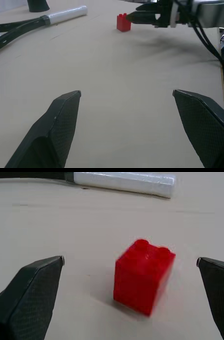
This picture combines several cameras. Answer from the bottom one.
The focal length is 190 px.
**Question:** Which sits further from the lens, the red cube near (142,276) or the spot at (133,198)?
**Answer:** the spot at (133,198)

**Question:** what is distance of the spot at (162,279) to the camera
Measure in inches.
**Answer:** approx. 4.7 in

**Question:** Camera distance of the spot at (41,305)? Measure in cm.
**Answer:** approx. 7.4 cm

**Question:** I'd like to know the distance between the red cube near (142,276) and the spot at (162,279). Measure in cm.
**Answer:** approx. 1.3 cm

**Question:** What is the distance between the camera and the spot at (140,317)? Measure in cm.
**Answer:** approx. 13.1 cm

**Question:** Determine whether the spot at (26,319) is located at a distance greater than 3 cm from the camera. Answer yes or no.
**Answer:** yes

